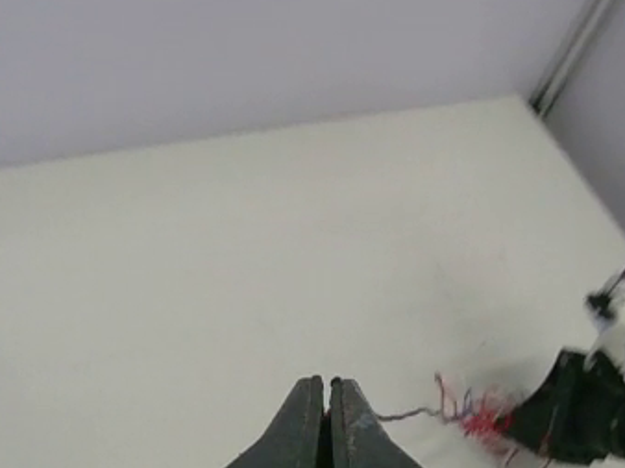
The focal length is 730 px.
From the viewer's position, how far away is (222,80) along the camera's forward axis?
32.53 inches

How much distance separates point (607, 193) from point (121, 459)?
75.9 centimetres

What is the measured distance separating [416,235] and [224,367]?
0.289 m

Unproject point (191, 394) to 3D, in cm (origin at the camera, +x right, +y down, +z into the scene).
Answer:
(-11.5, 14.9, 66.9)

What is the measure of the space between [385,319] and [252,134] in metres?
0.288

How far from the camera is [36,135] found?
77.9 centimetres

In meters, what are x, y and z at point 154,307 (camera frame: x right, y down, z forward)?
(-0.158, 0.073, 0.719)

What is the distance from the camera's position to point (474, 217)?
0.896 metres

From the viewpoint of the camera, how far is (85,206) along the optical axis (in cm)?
78.0

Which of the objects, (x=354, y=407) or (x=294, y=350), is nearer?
(x=354, y=407)

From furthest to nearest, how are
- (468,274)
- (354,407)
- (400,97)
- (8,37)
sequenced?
(400,97) > (468,274) > (8,37) > (354,407)

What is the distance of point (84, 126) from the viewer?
795 mm

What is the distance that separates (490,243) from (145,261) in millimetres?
405

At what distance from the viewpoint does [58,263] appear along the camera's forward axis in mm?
728

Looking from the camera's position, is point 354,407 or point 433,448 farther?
point 433,448

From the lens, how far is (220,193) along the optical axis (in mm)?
831

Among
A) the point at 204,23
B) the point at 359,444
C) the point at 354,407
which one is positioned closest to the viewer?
the point at 359,444

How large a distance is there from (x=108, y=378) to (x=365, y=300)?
0.277m

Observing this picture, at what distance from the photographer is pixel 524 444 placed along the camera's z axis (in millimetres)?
663

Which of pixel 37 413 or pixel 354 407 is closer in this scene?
pixel 354 407

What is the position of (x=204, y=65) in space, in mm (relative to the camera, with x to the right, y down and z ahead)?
(-117, -178, 799)

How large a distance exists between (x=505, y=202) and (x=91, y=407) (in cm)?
55.9

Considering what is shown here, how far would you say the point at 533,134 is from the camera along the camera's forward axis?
1.022 metres
